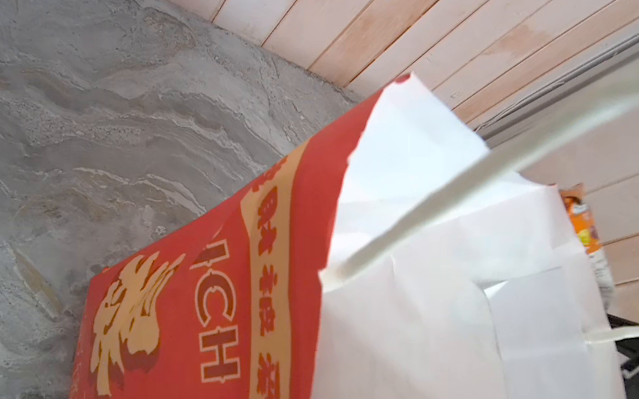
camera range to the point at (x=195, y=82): 444 millimetres.
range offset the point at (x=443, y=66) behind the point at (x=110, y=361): 464 millimetres.
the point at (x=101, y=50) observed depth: 386 millimetres.
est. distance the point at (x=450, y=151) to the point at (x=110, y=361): 151 millimetres.
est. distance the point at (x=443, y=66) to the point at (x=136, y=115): 416 millimetres.
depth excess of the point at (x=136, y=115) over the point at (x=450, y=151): 218 millimetres.
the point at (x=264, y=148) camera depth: 477 millimetres.
